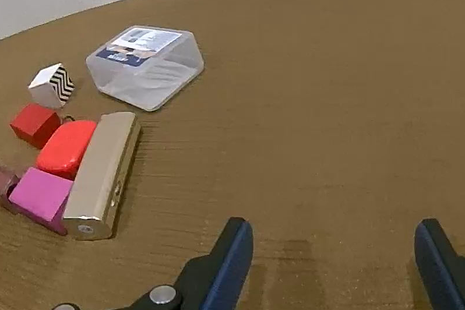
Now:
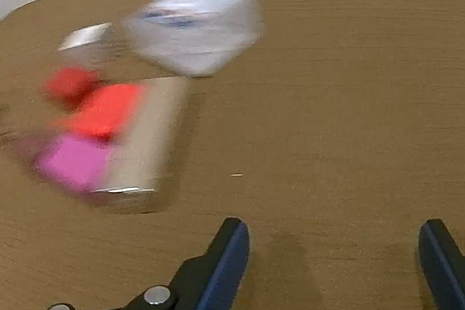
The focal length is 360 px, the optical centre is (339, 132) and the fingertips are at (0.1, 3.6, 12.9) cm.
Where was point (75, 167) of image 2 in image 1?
[41, 198]
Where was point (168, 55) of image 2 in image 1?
[124, 90]
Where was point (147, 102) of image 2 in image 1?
[105, 136]
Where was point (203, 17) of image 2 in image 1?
[154, 53]
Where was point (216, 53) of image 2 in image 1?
[166, 88]
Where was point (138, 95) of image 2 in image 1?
[97, 130]
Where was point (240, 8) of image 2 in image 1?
[185, 44]
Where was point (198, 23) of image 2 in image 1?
[150, 59]
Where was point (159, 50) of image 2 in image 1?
[116, 86]
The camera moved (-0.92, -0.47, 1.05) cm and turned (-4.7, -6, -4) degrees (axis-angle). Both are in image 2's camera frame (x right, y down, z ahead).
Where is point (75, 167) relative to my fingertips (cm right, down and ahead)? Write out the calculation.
Match in image 1: (41, 198)
Lens distortion: too large to triangulate
Depth by eye ≈ 14.6 cm
Right of the camera ≈ -13.4 cm
Down from the camera ≈ 1.8 cm
Offset = (right, down, depth) - fingertips = (-13.4, 1.8, 14.6) - (0.1, 3.6, 12.9) = (-13.5, -1.8, 1.7) cm
Between the fingers? no
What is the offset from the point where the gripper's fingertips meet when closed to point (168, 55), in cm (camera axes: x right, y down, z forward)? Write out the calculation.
Match in image 1: (124, 90)
Lens distortion: too large to triangulate
Depth by eye ≈ 20.0 cm
Right of the camera ≈ -10.5 cm
Down from the camera ≈ -4.8 cm
Offset = (right, down, depth) - fingertips = (-10.5, -4.8, 20.0) - (0.1, 3.6, 12.9) = (-10.6, -8.4, 7.1) cm
Between the fingers? no
